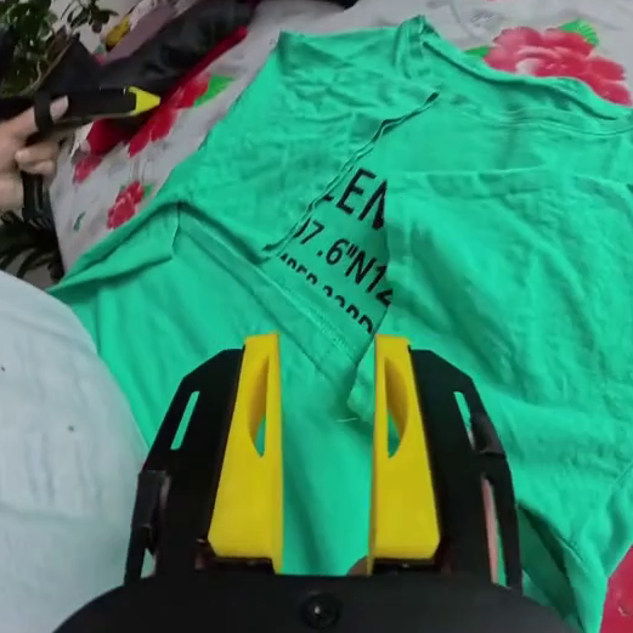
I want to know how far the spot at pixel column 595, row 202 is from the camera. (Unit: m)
About 0.179 m
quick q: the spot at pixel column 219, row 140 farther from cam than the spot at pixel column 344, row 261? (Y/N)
Y
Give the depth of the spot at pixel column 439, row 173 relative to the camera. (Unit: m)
About 0.232 m
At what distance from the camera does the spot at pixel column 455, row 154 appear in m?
About 0.232 m
